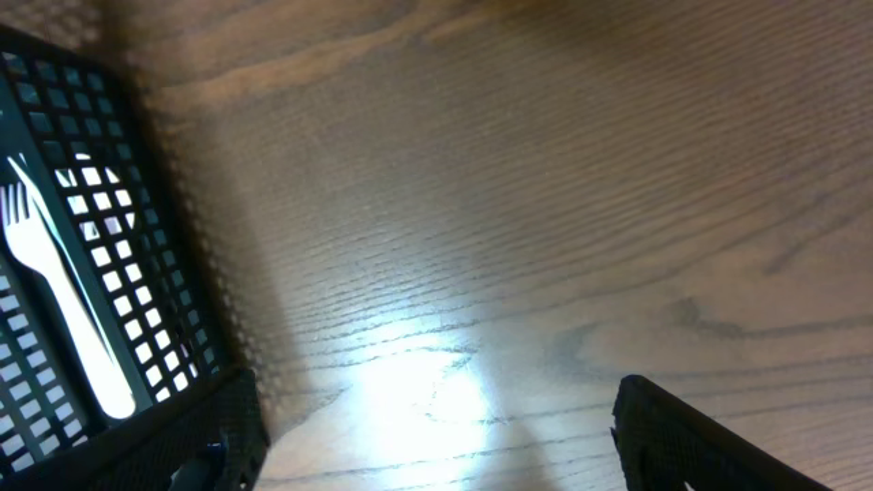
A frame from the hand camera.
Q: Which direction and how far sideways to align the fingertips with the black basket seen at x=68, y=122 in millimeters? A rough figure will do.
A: left by 168
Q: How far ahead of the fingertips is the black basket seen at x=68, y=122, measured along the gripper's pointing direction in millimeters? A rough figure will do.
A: 133
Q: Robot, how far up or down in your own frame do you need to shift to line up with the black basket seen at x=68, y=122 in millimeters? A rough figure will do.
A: up by 38
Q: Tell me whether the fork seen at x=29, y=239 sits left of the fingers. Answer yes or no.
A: Yes
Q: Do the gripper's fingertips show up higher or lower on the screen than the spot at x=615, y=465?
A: Higher
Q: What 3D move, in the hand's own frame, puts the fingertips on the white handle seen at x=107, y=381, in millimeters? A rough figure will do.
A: left by 210, down by 126, forward by 146
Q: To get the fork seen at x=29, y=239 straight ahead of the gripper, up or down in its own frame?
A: down
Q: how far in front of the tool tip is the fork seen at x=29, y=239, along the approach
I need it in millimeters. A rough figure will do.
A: 165
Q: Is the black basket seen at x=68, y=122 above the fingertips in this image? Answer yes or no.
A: Yes
